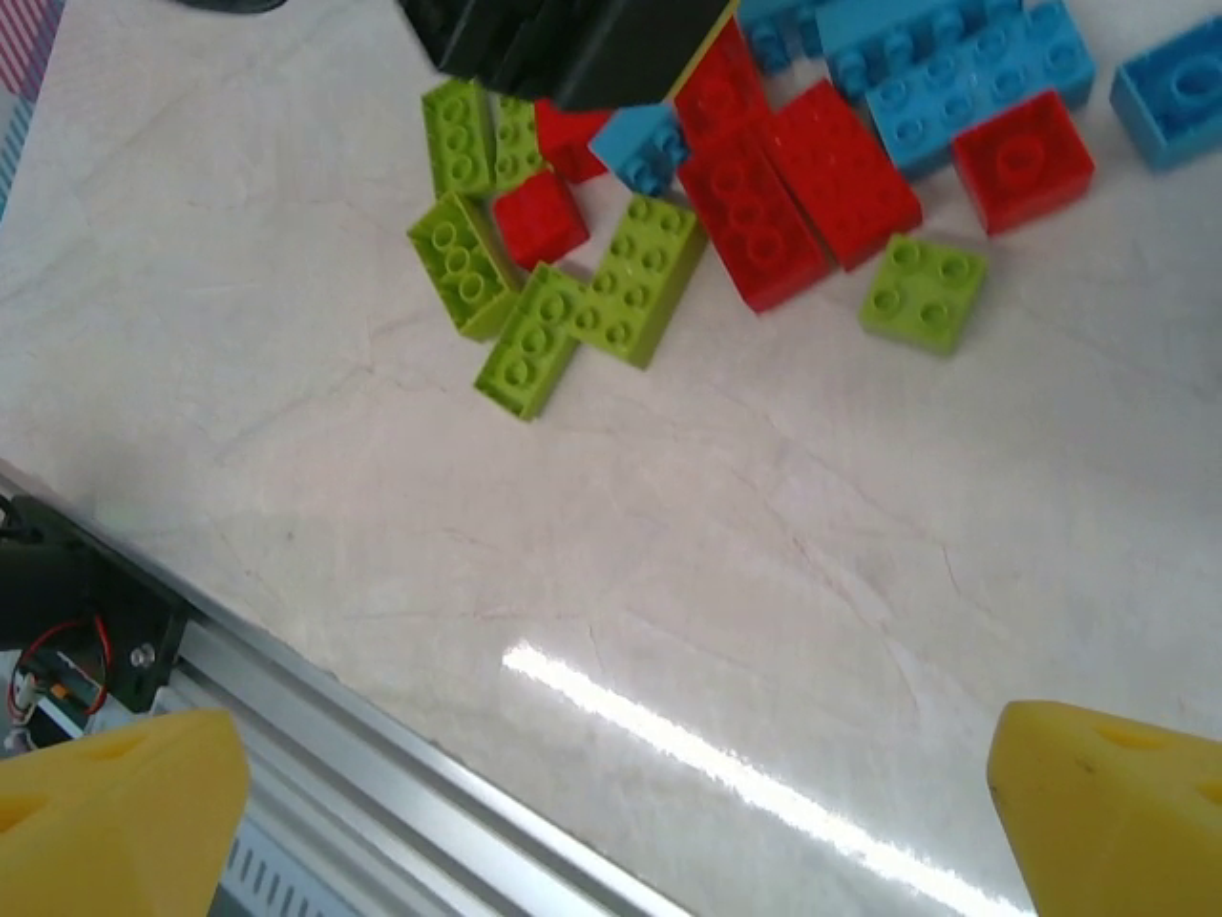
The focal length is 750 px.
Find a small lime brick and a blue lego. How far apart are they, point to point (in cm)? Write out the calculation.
Small lime brick: pixel (927, 285), depth ≈ 24.9 cm
Blue lego: pixel (1024, 56), depth ≈ 24.3 cm
Gap in the image plane ≈ 8.0 cm
Depth gap = 24.9 − 24.3 = 0.6 cm
Straight-line distance = √(gap in the image plane² + depth gap²) = √(8.0² + 0.6²) = 8.0 cm
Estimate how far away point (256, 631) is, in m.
0.401
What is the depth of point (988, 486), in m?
0.251
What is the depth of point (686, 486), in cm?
30.0
